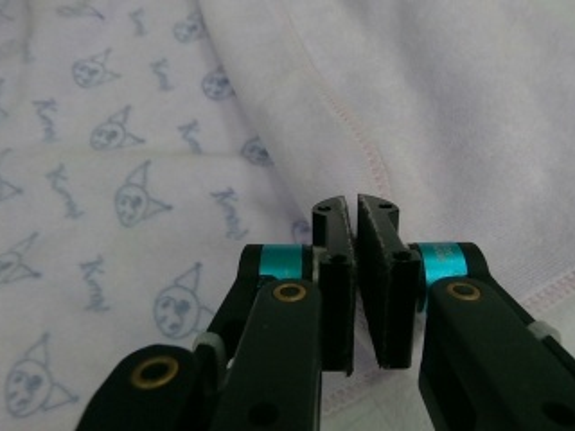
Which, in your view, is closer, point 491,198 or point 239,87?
point 491,198

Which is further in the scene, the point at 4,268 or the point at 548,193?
the point at 4,268

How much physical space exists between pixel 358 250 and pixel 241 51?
5.37 inches

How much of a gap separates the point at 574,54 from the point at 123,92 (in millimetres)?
215

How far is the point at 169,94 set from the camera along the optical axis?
0.198 m

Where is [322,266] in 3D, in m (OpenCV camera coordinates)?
(0.007, 0.011, 0.081)

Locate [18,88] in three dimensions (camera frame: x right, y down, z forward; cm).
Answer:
(-15.0, -7.1, 22.7)

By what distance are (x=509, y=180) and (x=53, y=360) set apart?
179 millimetres

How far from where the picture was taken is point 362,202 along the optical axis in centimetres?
10.9

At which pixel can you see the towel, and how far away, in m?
[92,135], 0.196 m

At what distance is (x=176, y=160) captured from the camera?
0.176 metres

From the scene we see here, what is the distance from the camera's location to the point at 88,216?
17.2 cm

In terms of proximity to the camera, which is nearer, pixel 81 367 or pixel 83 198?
pixel 81 367

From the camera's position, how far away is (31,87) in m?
0.225

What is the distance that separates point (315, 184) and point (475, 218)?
0.195 feet

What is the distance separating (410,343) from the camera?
82 millimetres

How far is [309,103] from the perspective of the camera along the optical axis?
0.172 meters

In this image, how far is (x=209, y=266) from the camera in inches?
5.86
